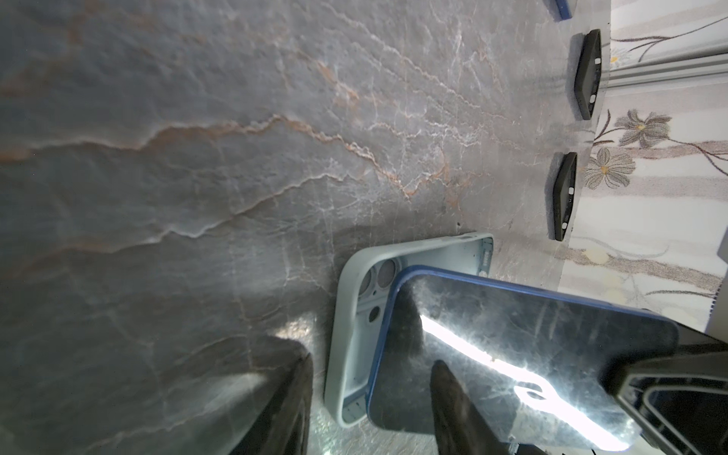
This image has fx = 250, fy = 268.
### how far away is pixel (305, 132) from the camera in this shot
The depth is 83 millimeters.

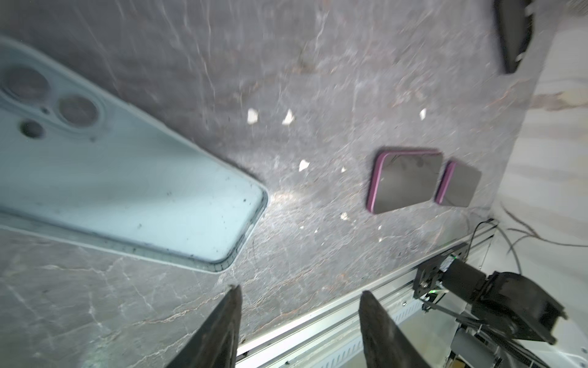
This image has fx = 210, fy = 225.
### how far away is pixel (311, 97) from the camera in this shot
The depth is 169 millimeters.

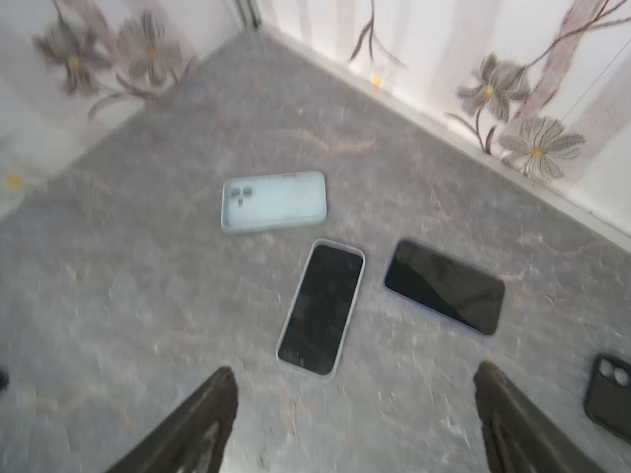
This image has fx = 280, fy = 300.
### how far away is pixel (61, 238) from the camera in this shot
The depth is 462 millimeters.

